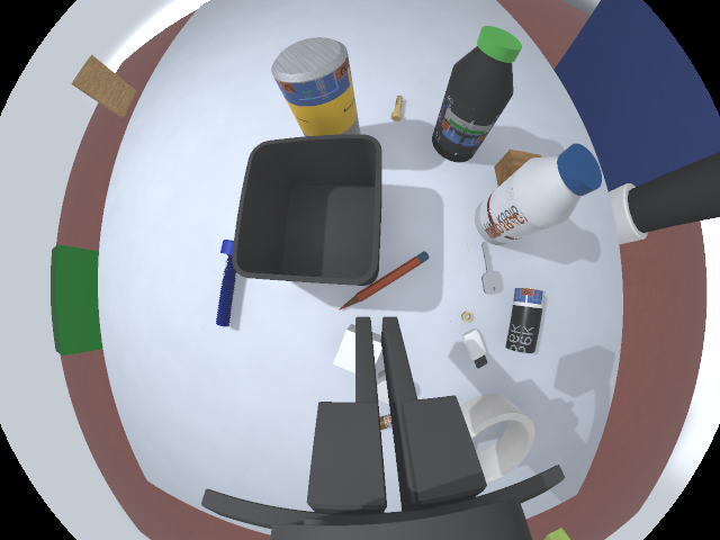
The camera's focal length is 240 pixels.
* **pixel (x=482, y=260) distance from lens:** 0.225 meters
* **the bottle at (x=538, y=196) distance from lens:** 0.124 meters
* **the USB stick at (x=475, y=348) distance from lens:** 0.210 meters
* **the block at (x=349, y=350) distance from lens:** 0.197 meters
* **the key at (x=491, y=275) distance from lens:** 0.220 meters
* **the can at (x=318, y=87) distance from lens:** 0.123 meters
